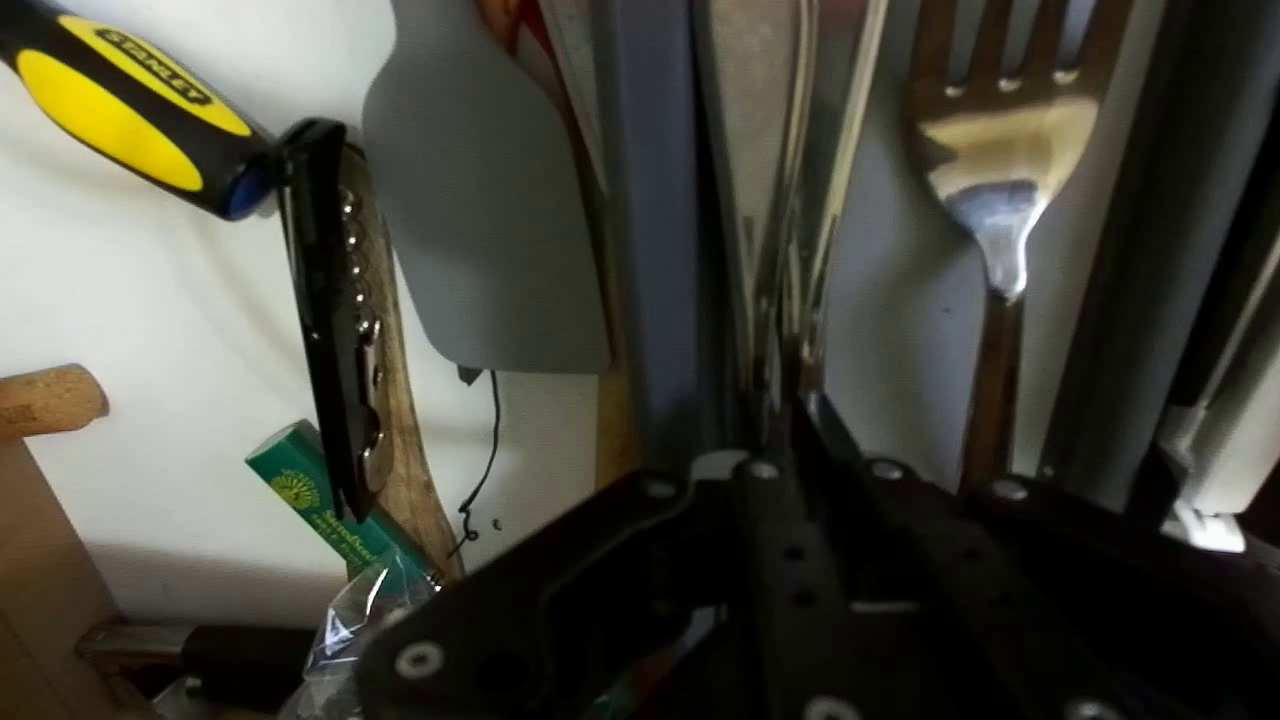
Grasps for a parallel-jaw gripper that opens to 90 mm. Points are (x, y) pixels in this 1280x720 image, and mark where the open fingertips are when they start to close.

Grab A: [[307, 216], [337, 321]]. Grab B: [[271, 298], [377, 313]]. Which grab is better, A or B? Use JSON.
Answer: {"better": "B", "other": "too_narrow"}

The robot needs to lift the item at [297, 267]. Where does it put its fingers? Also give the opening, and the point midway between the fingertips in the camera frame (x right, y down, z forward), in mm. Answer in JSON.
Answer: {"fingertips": [[281, 341], [384, 362]], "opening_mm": 32, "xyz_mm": [-90, -3, 212]}

